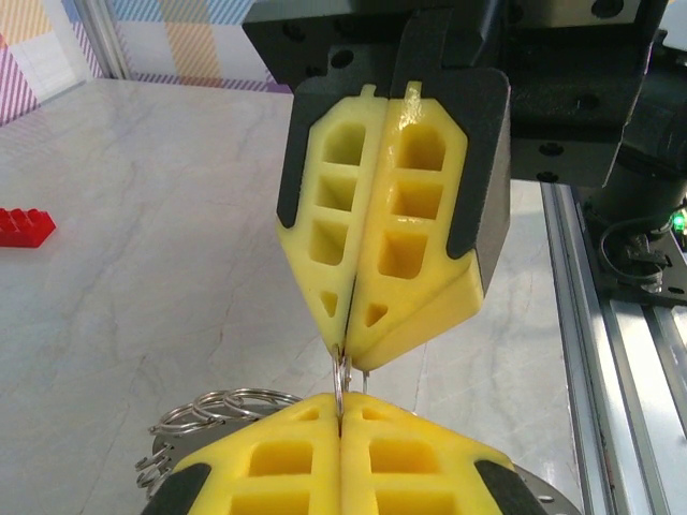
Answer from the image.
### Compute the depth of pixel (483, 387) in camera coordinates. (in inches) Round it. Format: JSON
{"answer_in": 11}

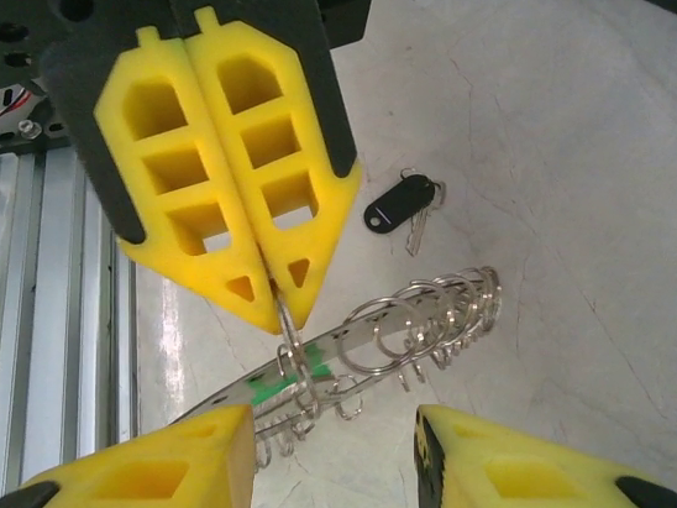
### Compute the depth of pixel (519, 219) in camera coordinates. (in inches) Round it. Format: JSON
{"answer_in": 12}

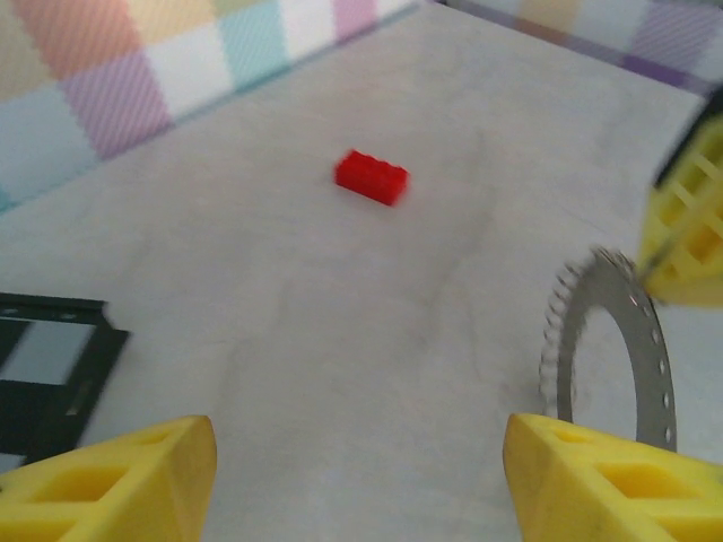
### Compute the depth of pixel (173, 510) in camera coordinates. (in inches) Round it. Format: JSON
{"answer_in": 3}

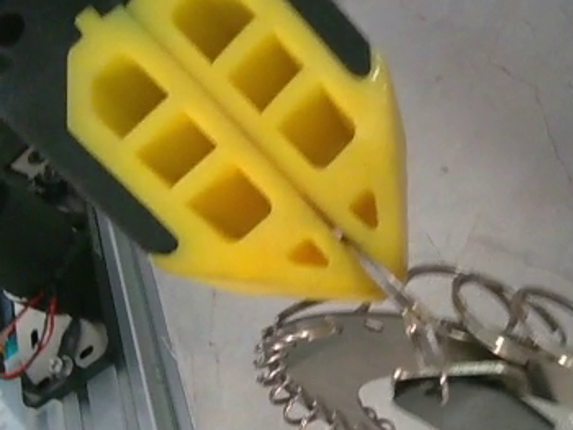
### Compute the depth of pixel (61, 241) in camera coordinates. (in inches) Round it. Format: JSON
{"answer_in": 16}

